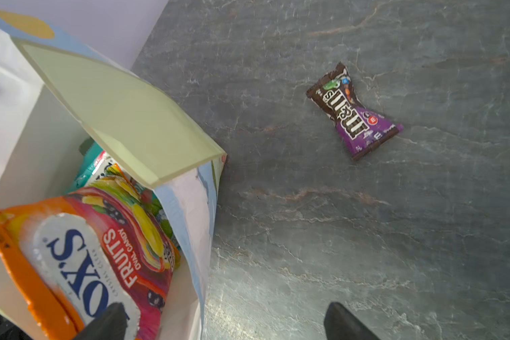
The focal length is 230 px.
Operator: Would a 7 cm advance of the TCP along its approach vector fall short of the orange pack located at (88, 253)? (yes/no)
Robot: No
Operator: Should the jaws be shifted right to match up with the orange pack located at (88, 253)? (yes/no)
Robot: No
